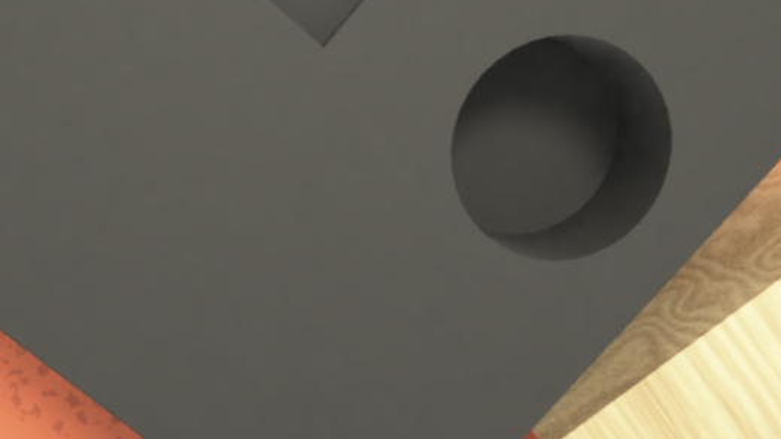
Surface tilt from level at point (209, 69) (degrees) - 0 deg
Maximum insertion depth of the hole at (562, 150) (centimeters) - 2.6 cm
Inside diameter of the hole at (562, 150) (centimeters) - 3.8 cm
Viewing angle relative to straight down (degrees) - 14 deg
